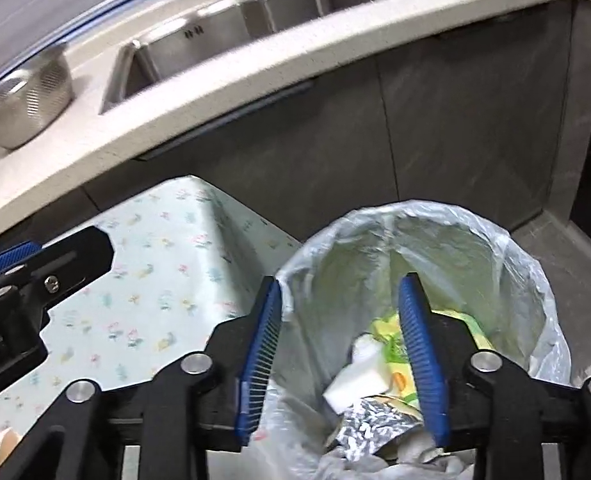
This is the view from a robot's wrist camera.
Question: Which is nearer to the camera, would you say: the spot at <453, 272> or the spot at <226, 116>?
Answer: The spot at <453, 272>

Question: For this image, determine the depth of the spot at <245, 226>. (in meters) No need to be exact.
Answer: About 0.55 m

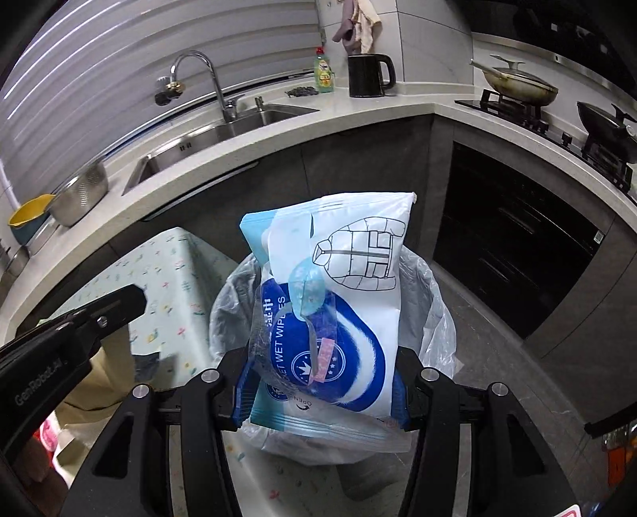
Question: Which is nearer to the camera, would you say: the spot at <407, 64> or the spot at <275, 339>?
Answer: The spot at <275, 339>

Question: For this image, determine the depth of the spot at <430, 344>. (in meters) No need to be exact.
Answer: About 0.20 m

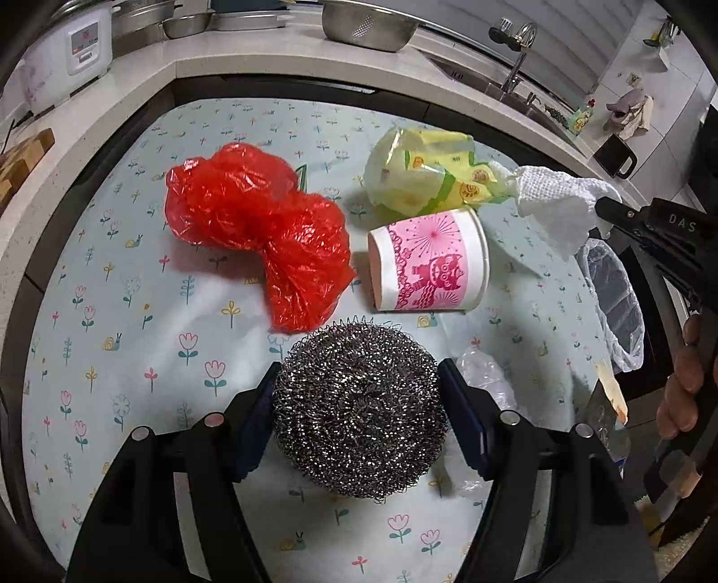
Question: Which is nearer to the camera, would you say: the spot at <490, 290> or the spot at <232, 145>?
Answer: The spot at <232, 145>

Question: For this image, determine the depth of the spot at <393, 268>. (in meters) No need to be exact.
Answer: About 0.19 m

